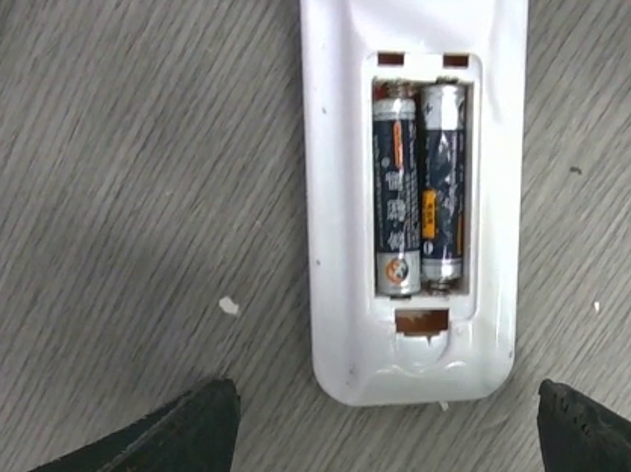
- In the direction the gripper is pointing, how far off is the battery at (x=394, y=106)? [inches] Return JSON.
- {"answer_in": 1.3}
